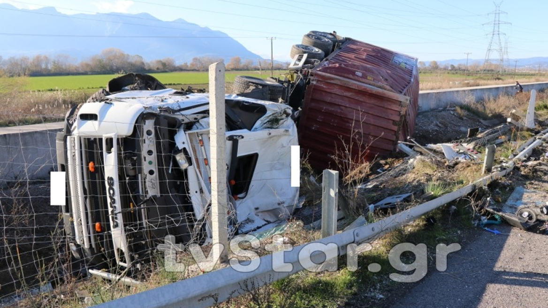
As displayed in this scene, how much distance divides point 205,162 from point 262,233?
1.03 meters

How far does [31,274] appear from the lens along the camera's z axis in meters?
5.97

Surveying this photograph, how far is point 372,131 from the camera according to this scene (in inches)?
348

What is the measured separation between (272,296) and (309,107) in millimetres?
6007

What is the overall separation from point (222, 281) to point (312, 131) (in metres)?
6.40

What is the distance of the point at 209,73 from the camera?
120 inches

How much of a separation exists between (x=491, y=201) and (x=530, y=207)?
1.33 ft

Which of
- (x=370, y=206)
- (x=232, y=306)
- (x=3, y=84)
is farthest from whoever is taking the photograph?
(x=3, y=84)

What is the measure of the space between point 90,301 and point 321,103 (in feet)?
20.5

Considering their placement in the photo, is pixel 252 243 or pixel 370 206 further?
pixel 370 206

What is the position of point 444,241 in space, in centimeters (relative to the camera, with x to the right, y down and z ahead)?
(172, 89, 429)

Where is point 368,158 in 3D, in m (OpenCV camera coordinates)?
(2.02, 0.10, 9.09)

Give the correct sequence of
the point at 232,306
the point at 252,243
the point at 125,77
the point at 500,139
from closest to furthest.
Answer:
1. the point at 232,306
2. the point at 252,243
3. the point at 125,77
4. the point at 500,139

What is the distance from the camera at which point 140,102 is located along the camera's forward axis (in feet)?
15.5

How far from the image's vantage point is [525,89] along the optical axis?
25203 mm

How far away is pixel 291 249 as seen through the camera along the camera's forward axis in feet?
10.4

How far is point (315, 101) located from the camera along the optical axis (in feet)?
28.6

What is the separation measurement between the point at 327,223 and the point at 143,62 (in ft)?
129

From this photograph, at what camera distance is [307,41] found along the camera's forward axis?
11547 millimetres

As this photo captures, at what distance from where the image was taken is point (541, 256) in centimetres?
394

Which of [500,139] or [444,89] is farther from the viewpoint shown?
[444,89]

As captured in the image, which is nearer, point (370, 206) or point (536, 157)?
point (370, 206)

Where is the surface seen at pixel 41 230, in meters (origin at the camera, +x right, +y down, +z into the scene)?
(-3.80, 1.26, 6.94)
